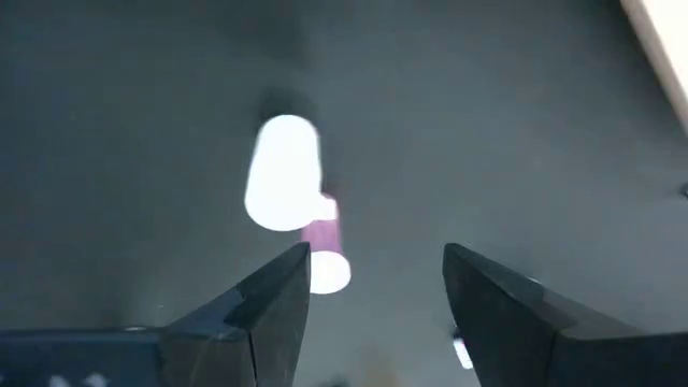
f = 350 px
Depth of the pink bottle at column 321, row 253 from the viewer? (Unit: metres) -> 0.178
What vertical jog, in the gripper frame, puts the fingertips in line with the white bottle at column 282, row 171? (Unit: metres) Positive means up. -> 0.011
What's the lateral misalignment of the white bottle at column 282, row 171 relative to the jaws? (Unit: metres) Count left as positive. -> 0.040
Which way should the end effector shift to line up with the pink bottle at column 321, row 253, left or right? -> left
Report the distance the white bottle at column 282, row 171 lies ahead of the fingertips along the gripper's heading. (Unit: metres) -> 0.059
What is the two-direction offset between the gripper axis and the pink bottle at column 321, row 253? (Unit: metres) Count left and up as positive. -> (0.023, -0.033)
